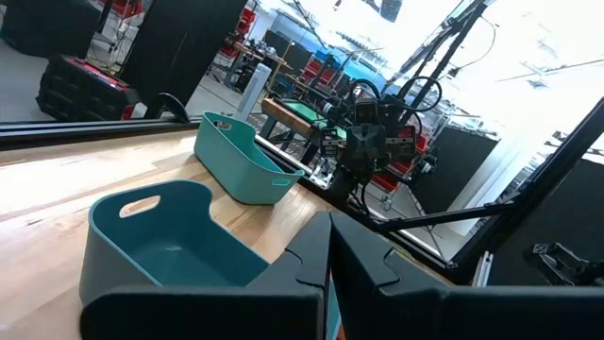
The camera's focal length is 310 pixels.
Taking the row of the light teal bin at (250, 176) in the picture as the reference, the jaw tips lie below it.
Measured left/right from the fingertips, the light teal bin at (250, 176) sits 97 millimetres to the left.
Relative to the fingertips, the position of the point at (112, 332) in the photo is lower.
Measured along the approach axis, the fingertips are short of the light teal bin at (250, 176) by 359 millimetres.
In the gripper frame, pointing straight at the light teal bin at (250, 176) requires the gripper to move down.
